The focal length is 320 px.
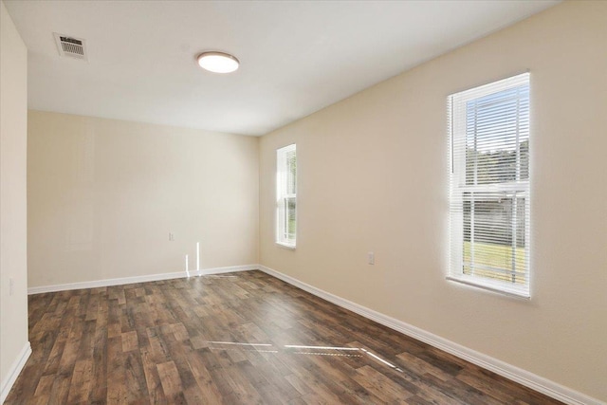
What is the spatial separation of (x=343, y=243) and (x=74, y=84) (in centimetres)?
347

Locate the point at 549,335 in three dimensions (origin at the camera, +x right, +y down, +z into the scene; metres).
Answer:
(1.58, 0.85, 2.03)

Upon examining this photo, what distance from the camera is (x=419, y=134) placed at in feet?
9.45

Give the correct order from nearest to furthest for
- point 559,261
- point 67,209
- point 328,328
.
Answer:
point 559,261 → point 328,328 → point 67,209

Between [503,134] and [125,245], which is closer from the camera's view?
[503,134]

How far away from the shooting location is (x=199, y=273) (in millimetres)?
5438

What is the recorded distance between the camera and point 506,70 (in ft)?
7.43

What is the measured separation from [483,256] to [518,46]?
153cm

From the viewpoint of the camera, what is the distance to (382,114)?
10.8 feet

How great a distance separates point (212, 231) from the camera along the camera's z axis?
221 inches

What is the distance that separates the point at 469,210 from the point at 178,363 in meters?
2.59

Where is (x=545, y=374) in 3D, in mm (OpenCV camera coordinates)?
(1571, 1113, 2043)

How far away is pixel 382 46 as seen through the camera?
2.55 meters

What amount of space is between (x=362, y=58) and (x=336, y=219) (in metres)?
1.92

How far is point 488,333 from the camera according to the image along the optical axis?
2.34 metres

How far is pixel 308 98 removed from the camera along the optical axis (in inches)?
149

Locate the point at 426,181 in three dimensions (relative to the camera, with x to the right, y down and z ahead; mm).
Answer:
(1098, -186, 2816)

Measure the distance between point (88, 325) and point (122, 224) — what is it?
199 centimetres

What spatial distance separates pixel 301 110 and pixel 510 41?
2552 mm

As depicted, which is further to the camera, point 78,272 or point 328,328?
point 78,272

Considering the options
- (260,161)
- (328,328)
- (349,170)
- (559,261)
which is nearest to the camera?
(559,261)

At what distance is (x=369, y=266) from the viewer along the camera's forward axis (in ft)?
11.3

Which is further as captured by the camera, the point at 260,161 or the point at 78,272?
the point at 260,161
